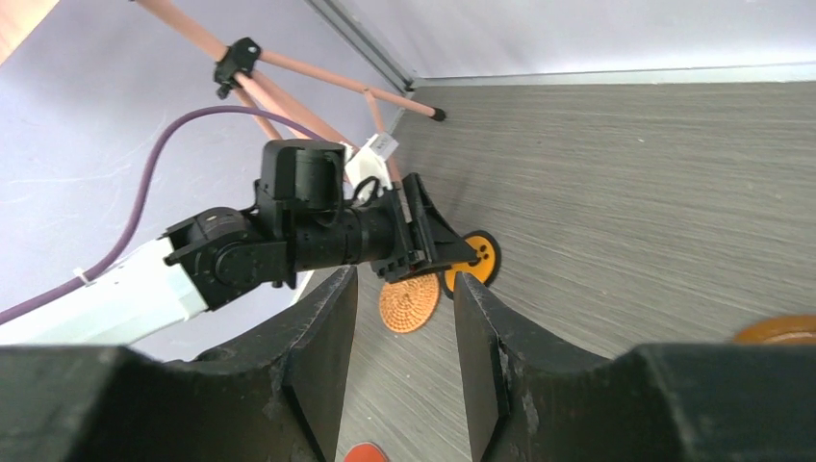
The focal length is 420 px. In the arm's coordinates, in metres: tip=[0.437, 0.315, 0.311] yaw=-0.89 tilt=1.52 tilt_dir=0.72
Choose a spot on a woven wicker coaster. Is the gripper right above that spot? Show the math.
Woven wicker coaster: pixel (409, 297)
Where the gripper would land: (629, 421)
Error right in the picture ≈ -0.220 m
Error up in the picture ≈ 0.177 m
Picture right, in the arm's axes = (cos(yaw), sin(yaw)) = (cos(-0.89), sin(-0.89)) = (0.629, -0.777)
Picture up, in the arm's axes = (-sin(yaw), cos(yaw)) = (0.777, 0.629)
Move = error right · picture right + error up · picture up = -0.220 · (0.629, -0.777) + 0.177 · (0.777, 0.629) = (-0.001, 0.282) m
New position = tip + move = (0.437, 0.315) + (-0.001, 0.282) = (0.436, 0.597) m
Distance to move = √((-0.001)² + 0.282²) = 0.282 m
Lined up (within 0.02 m)? 0.282 ≥ 0.02, so no
